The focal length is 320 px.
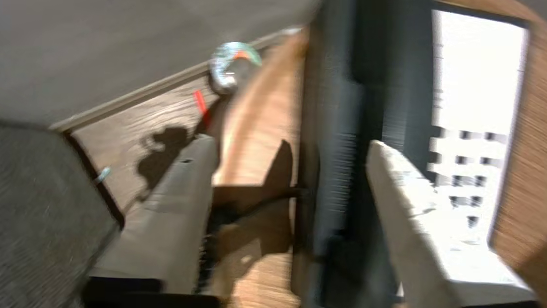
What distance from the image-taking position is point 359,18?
0.187 meters

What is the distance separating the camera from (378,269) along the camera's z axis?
0.177m

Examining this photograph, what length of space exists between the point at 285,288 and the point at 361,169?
0.385 feet

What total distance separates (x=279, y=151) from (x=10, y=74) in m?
0.266

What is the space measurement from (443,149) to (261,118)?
0.442 ft

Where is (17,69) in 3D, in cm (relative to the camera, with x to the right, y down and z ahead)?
(-23.7, -7.9, 28.8)

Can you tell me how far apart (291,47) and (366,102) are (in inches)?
2.68

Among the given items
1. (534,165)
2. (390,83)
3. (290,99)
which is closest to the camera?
(390,83)

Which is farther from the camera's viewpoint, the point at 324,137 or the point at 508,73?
the point at 508,73

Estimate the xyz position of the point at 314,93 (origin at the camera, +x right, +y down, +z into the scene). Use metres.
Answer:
(0.026, -0.037, 0.199)

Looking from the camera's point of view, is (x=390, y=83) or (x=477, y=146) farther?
(x=477, y=146)

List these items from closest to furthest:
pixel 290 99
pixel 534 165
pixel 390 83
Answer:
pixel 390 83 < pixel 290 99 < pixel 534 165

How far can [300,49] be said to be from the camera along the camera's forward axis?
0.218 metres

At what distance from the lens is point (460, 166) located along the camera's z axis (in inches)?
9.61

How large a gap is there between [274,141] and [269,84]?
40mm

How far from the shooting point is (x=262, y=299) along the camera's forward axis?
0.241 m

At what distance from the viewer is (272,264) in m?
0.238

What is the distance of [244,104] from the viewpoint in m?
0.223

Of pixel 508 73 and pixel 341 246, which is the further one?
pixel 508 73

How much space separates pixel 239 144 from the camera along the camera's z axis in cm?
22.7

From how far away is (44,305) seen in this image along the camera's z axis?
0.317 metres

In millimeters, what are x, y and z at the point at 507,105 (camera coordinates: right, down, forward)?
(180, -37, 249)

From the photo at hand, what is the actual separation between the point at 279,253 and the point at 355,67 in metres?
0.141
